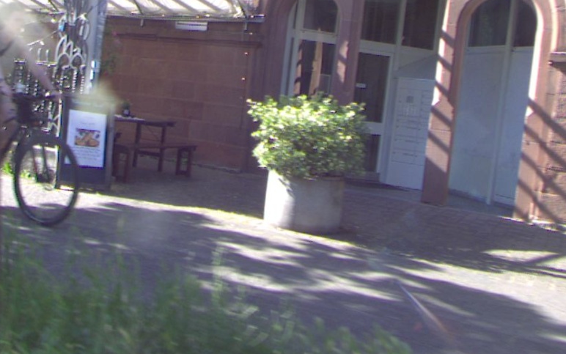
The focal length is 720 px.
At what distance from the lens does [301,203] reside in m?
6.86

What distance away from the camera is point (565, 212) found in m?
9.65

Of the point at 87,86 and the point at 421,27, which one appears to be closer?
the point at 87,86

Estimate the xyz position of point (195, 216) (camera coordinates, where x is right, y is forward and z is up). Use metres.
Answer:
(-0.86, 7.00, -0.37)

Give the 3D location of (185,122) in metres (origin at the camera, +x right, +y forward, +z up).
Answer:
(-1.60, 11.75, 0.86)

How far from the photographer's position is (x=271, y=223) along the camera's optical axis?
279 inches

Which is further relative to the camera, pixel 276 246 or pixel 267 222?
pixel 267 222

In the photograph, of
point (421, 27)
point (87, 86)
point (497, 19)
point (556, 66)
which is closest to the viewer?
point (87, 86)

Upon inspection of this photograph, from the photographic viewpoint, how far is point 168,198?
26.0 ft

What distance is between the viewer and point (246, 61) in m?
11.3

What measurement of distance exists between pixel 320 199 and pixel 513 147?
18.0 ft

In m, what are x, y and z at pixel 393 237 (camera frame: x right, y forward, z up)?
(1.06, 7.45, -0.57)

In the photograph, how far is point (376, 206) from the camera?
964cm

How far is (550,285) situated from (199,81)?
688 cm

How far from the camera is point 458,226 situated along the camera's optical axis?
8.87 meters

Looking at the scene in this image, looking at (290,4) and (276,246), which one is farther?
(290,4)

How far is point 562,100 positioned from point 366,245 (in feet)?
13.9

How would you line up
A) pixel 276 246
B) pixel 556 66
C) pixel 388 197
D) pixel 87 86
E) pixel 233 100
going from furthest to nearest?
pixel 233 100 → pixel 388 197 → pixel 556 66 → pixel 87 86 → pixel 276 246

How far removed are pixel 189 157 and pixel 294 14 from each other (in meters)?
3.23

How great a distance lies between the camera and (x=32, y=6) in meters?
12.9

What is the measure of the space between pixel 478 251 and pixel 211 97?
5545mm

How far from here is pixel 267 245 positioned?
6.23 m

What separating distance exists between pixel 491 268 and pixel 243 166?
18.1 feet
